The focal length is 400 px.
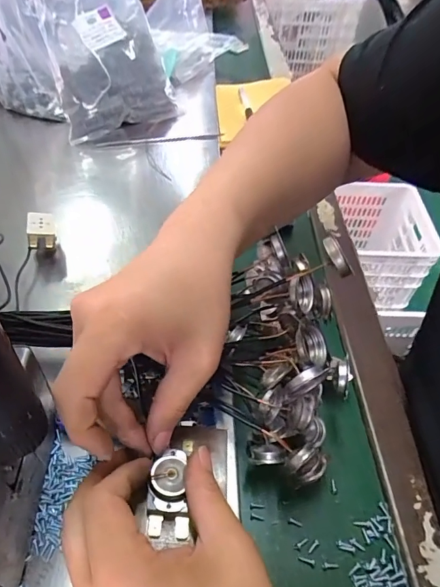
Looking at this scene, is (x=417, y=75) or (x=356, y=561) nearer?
(x=356, y=561)

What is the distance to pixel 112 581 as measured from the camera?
0.449ft

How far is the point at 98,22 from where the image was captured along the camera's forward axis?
0.619 metres

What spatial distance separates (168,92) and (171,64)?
0.123 metres

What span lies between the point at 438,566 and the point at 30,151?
71.7 cm

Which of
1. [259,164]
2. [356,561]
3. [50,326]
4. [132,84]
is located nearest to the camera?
[356,561]

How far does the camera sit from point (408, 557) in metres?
0.242

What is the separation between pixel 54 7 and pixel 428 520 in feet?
2.653

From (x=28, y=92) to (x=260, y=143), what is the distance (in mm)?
501

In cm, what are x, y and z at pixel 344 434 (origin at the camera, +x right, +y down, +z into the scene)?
(9.2, 10.8, 30.1)

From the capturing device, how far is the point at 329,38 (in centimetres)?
219.7

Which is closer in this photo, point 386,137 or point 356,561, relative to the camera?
point 356,561

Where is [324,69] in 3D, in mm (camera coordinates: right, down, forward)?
(80, -174, 382)

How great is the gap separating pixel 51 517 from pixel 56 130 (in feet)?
1.985

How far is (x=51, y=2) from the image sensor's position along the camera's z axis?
0.657 meters

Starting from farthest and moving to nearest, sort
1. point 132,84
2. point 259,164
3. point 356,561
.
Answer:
1. point 132,84
2. point 259,164
3. point 356,561

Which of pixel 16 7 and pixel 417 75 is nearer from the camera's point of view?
pixel 417 75

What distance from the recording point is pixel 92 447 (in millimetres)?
174

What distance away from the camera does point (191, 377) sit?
0.214 metres

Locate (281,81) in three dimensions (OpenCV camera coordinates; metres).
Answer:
(0.097, -0.357, 0.816)

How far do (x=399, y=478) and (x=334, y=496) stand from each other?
4.8 centimetres

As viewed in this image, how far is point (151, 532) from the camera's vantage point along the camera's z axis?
19.8 cm

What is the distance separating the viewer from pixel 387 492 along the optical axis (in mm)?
274
